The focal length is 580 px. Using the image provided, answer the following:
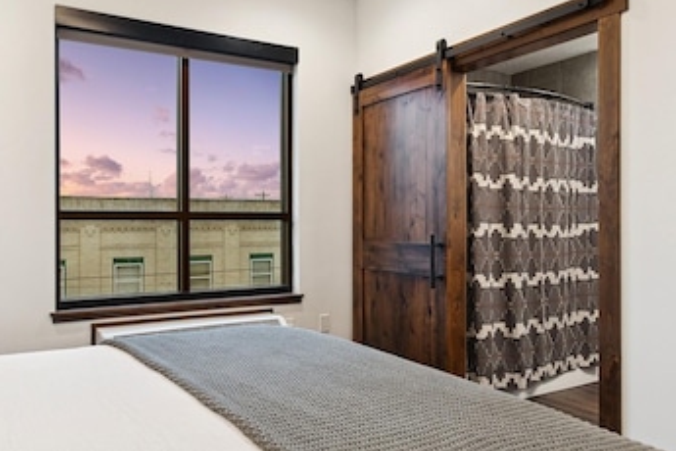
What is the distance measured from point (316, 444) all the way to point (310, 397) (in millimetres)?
288

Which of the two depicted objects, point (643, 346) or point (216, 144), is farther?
point (216, 144)

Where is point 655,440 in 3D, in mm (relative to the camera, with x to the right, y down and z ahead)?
(1243, 846, 2372)

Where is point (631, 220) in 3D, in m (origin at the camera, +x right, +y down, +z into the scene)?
(1.19, -0.02, 2.44)

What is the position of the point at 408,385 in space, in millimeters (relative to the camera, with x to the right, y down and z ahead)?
(176, 409, 1499)

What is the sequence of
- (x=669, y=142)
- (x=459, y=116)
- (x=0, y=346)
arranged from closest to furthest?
1. (x=669, y=142)
2. (x=0, y=346)
3. (x=459, y=116)

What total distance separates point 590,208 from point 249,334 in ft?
10.4

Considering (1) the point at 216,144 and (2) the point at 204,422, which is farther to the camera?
(1) the point at 216,144

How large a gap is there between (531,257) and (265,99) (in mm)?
2089

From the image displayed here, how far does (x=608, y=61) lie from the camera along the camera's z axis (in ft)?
8.24

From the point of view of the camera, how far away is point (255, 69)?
379 centimetres

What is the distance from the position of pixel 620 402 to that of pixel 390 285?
155 centimetres

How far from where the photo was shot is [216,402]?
1347 mm

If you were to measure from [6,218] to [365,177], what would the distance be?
2174 millimetres

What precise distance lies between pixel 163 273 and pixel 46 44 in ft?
4.99

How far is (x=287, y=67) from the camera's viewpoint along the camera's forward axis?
3.75 metres

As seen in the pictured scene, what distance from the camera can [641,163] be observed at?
241cm

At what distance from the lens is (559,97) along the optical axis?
13.5 feet

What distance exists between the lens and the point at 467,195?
347cm

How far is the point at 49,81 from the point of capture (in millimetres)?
2952

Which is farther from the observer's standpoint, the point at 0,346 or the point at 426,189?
the point at 426,189

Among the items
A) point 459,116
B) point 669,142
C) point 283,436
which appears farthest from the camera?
point 459,116

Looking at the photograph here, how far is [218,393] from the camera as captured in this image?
56.2 inches
